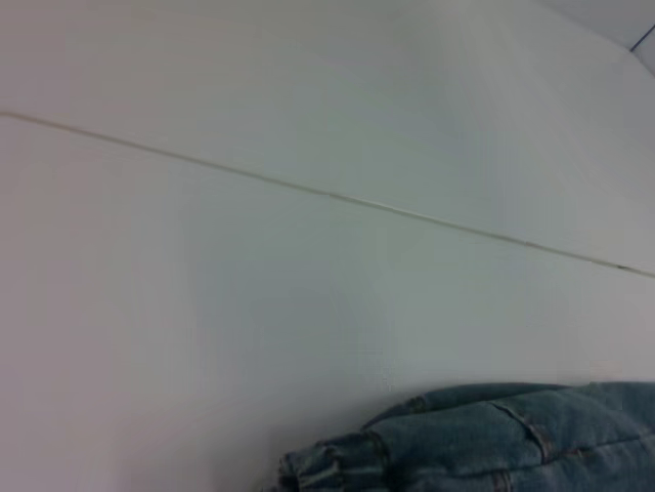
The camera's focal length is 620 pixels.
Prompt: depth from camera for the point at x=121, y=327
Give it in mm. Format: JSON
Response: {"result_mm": 249}

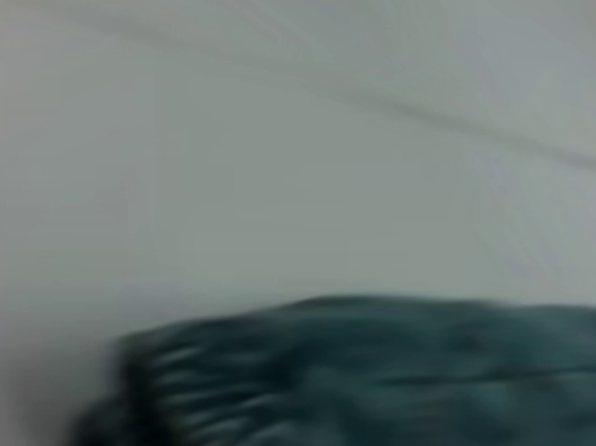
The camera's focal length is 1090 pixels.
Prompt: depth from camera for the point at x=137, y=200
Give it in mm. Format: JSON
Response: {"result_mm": 348}

